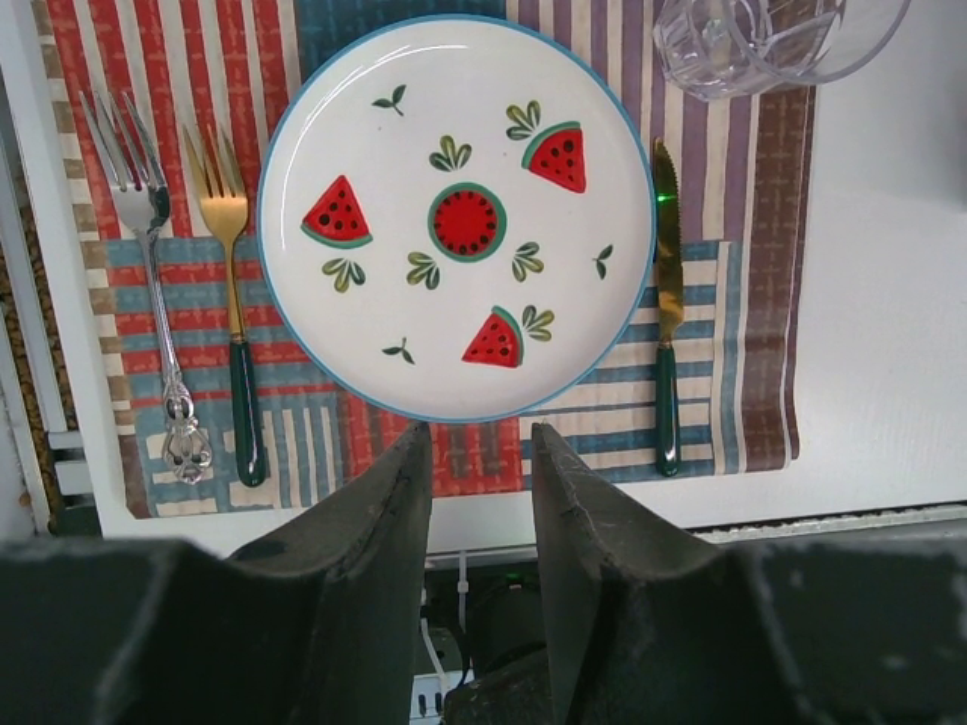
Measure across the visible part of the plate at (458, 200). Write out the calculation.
Physical size ≈ 20.6 cm
Edge pixels: (257, 219), (653, 219)
Size in pixels = 653 − 257 = 396 px
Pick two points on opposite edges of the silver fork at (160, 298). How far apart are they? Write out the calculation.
Physical size ≈ 19.9 cm
Edge pixels: (114, 100), (201, 474)
Size in pixels = √((201 − 114)² + (474 − 100)²) = 384 px
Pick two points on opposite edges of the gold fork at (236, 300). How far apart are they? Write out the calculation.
Physical size ≈ 18.6 cm
Edge pixels: (210, 135), (265, 475)
Size in pixels = √((265 − 210)² + (475 − 135)²) = 344 px
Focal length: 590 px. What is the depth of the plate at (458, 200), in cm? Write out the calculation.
Depth = focal length × physical size / size in pixels = 590 × 20.6 / 396 = 30.7 cm
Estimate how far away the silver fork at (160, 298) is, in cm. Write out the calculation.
Depth = focal length × physical size / size in pixels = 590 × 19.9 / 384 = 30.6 cm
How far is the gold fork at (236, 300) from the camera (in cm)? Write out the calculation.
Depth = focal length × physical size / size in pixels = 590 × 18.6 / 344 = 31.9 cm
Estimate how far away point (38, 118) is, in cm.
28.8
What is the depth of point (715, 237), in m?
0.343
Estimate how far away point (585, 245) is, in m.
0.327
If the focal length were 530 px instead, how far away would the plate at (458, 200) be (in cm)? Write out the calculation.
Depth = focal length × physical size / size in pixels = 530 × 20.6 / 396 = 27.6 cm
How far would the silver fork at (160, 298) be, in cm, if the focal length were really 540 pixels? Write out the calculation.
Depth = focal length × physical size / size in pixels = 540 × 19.9 / 384 = 28.0 cm
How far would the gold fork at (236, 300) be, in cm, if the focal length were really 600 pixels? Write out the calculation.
Depth = focal length × physical size / size in pixels = 600 × 18.6 / 344 = 32.4 cm
